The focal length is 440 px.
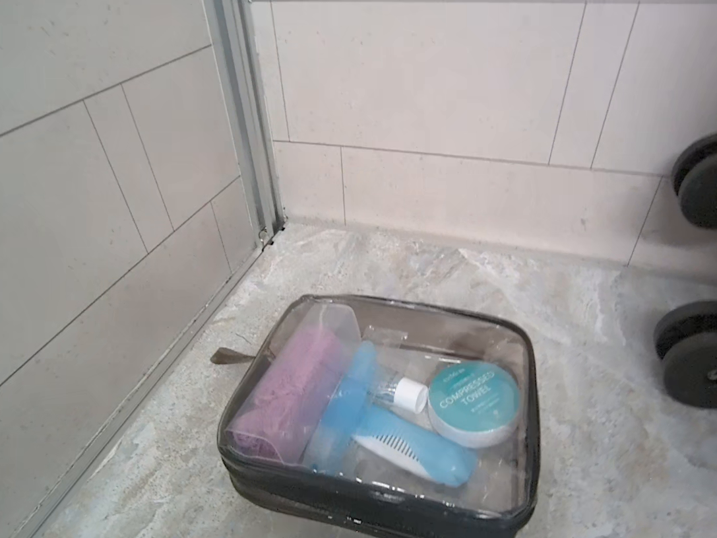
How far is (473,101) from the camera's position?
43.4cm

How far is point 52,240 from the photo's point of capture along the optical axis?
30.2 cm

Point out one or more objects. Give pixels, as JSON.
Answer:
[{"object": "clear zip toiletry pouch", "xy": [380, 406]}]

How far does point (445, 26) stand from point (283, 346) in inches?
11.83

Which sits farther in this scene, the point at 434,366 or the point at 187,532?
the point at 434,366

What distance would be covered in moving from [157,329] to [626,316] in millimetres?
392

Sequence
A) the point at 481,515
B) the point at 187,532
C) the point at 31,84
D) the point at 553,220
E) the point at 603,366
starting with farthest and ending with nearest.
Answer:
the point at 553,220, the point at 603,366, the point at 31,84, the point at 187,532, the point at 481,515

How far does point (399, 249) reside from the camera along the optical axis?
1.519ft

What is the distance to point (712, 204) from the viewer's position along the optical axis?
33.9 cm

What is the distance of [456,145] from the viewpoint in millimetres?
457

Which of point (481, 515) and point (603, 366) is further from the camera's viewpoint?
point (603, 366)

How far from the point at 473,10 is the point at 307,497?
0.38m

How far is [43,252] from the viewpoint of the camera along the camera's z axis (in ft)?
0.97

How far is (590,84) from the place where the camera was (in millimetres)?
396

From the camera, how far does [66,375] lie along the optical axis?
1.018 ft

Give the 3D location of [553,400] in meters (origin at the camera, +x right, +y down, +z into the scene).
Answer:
(0.136, 0.087, 0.298)

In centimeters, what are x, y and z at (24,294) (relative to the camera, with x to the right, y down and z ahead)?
(-21.3, 1.7, 28.6)

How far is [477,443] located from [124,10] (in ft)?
1.21
